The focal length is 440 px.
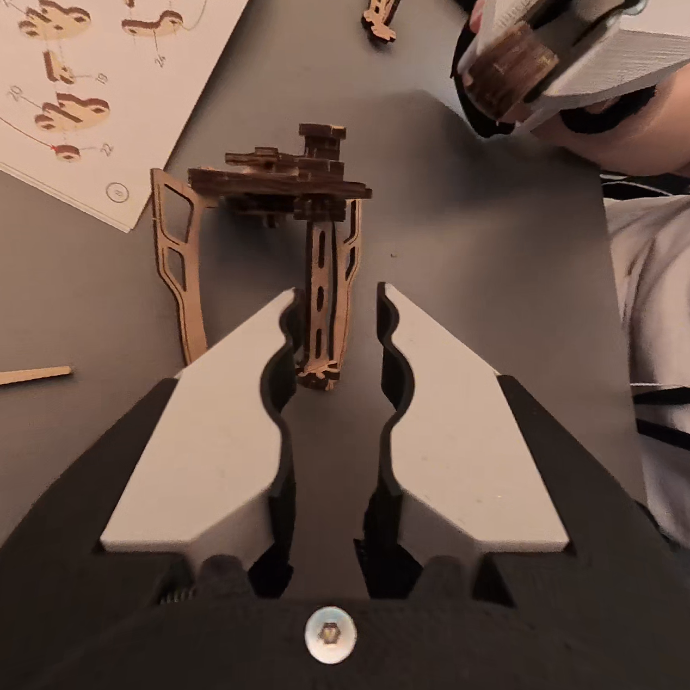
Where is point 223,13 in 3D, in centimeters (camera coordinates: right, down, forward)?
(-4.4, -12.1, 15.6)

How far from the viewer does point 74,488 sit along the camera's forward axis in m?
0.07

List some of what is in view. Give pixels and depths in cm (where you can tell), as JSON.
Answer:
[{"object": "dark layered wooden wheel", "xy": [508, 73], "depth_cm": 8.8}, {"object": "partly built wooden model", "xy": [285, 192]}]

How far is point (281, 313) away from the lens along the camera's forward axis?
11.7 cm

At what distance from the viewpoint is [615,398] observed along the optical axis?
0.32 meters

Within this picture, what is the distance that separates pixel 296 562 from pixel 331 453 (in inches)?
1.60

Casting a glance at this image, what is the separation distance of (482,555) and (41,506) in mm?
68

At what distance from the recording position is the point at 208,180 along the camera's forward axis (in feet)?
0.41

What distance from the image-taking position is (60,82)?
130mm

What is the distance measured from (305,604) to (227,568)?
1.3cm

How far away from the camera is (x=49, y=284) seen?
0.414 feet

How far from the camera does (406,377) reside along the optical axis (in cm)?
9.6

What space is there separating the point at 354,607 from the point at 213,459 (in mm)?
35

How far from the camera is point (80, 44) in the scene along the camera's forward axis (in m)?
0.13

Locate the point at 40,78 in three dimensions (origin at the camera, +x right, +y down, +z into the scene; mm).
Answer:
(-90, -79, 127)
